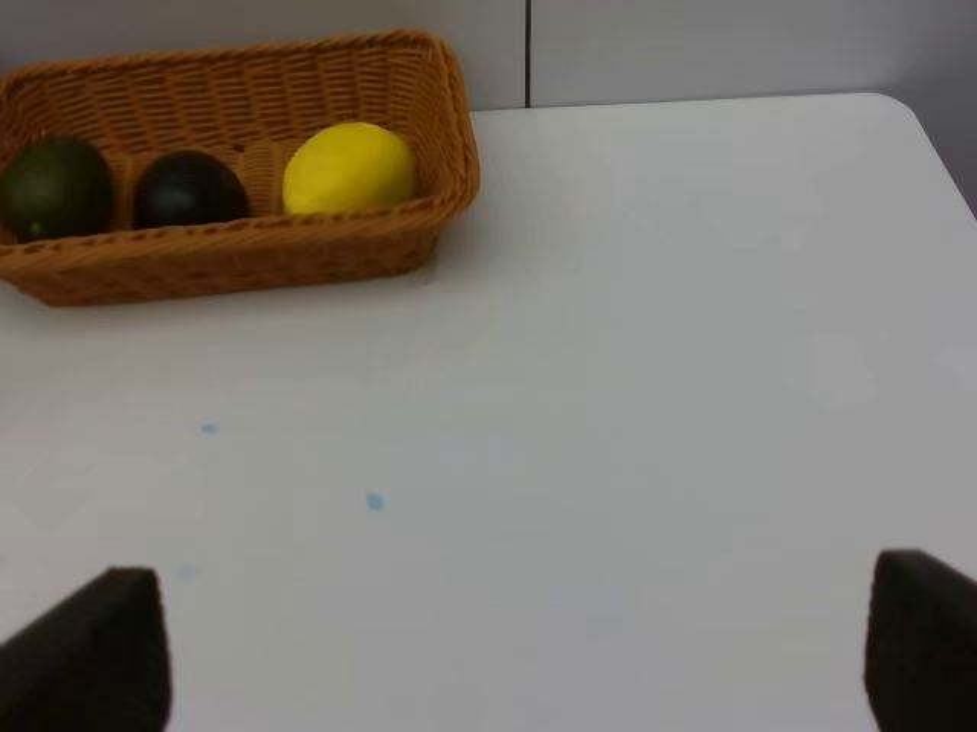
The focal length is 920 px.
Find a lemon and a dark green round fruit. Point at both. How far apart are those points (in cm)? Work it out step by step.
Lemon: at (354, 166), depth ~ 51.7 cm
Dark green round fruit: at (188, 189), depth ~ 51.0 cm
Difference in the image plane ~ 9.2 cm
Depth difference = 51.7 - 51.0 = 0.7 cm
Total distance = sqrt(difference in the image plane**2 + depth difference**2) = sqrt(9.2**2 + 0.7**2) = 9.2 cm
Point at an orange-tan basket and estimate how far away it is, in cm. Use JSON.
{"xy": [246, 105], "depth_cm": 62.2}
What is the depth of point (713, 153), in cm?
63.1
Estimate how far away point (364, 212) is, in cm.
49.5
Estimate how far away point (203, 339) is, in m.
0.532
